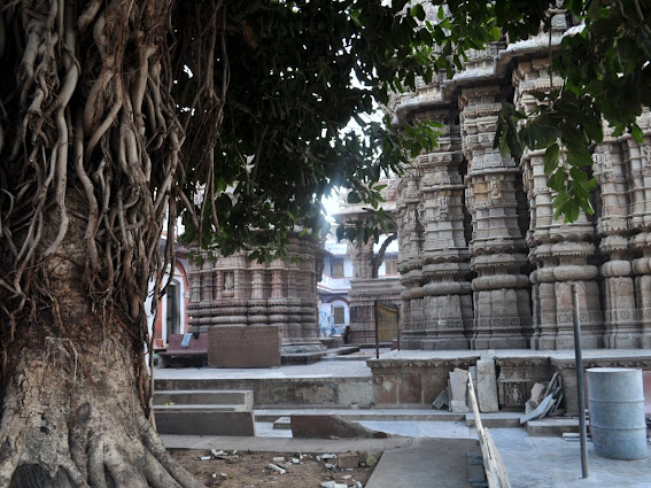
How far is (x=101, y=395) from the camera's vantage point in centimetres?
279

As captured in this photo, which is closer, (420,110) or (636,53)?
(636,53)

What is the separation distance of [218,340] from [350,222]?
7328 mm

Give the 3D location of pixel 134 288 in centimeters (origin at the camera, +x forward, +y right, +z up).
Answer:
(298, -91, -21)

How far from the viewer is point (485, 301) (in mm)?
10098

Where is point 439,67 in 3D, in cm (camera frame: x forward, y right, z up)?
(468, 85, 131)

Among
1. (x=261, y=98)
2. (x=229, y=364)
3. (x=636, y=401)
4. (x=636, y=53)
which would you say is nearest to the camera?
(x=636, y=53)

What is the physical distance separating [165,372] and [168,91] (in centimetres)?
896

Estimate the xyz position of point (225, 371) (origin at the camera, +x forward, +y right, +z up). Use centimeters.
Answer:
(1118, -178, -227)

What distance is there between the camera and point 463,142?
1090 centimetres

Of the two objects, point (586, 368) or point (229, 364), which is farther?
point (229, 364)

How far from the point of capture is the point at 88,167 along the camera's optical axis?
115 inches

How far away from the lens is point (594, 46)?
111 inches

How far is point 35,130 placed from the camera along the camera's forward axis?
2.66 metres

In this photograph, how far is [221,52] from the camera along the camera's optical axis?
3897 millimetres

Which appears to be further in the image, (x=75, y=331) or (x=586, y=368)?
(x=586, y=368)

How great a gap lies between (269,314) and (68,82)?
484 inches

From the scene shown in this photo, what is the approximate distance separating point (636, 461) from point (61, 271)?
4.94 meters

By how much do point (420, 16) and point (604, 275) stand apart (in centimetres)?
586

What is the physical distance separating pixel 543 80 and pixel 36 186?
845 cm

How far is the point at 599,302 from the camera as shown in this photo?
8.78 m

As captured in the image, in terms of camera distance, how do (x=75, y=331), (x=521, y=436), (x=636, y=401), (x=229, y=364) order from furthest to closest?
1. (x=229, y=364)
2. (x=521, y=436)
3. (x=636, y=401)
4. (x=75, y=331)

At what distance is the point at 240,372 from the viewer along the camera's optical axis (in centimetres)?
1067
